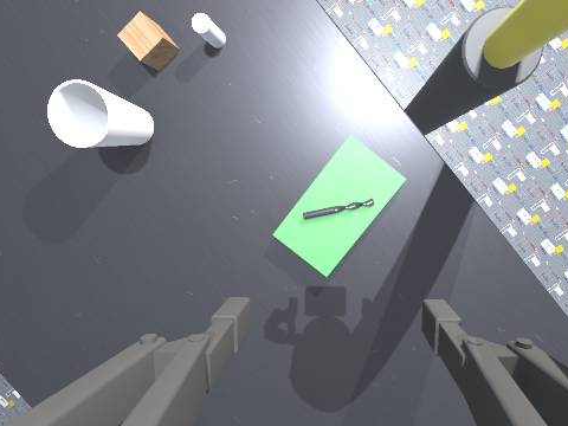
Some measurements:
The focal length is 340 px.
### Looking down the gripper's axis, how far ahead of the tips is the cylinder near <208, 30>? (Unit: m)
0.25

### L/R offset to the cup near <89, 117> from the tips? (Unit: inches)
11 to the left

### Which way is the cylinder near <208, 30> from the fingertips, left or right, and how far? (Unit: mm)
141 to the left

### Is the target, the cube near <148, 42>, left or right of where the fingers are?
left

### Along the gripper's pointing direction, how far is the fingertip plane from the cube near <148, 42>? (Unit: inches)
10

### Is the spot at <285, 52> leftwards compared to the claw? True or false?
True

